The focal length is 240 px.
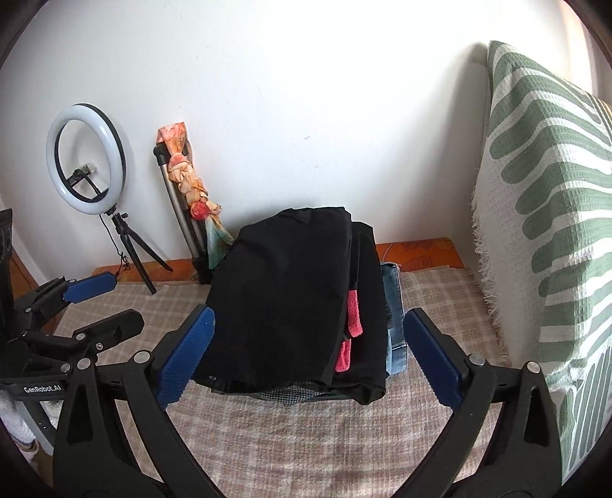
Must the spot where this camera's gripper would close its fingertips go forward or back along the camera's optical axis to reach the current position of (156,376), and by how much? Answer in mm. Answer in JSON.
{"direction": "back", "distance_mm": 73}

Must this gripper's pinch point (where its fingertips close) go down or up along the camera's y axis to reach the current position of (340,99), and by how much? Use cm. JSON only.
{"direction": "up", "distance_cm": 22.9}

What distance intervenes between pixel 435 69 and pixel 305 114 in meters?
0.198

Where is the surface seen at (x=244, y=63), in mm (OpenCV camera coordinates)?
(-83, -239, 237)

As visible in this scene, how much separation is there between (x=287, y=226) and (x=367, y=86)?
0.230 metres

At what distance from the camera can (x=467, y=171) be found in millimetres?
321

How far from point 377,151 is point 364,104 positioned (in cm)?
7.5

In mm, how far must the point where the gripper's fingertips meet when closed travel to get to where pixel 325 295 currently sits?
109

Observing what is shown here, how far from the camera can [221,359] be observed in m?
0.205

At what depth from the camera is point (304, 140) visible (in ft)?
1.030

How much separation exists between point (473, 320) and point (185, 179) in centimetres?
52.5

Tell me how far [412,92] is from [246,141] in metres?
0.250

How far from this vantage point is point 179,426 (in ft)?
0.808

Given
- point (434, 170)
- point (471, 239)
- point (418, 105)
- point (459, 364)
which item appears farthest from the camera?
point (471, 239)

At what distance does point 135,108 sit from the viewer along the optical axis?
0.264 m

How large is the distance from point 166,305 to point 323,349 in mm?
398

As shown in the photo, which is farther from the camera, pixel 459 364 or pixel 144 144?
pixel 144 144

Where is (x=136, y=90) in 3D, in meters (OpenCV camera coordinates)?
(-0.274, -0.247, 0.242)

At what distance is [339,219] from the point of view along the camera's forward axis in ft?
1.066

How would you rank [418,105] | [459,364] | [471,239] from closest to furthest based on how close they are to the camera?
1. [459,364]
2. [418,105]
3. [471,239]

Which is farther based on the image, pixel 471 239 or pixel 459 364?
pixel 471 239

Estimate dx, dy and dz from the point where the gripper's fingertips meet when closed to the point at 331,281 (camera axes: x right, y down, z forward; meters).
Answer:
(0.024, 0.003, 0.117)

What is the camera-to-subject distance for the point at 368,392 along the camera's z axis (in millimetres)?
190

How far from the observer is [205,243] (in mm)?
423

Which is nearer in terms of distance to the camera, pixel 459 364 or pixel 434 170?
pixel 459 364

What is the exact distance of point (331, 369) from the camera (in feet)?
0.595

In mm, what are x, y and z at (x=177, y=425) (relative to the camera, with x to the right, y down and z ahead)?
(-205, 287, 247)
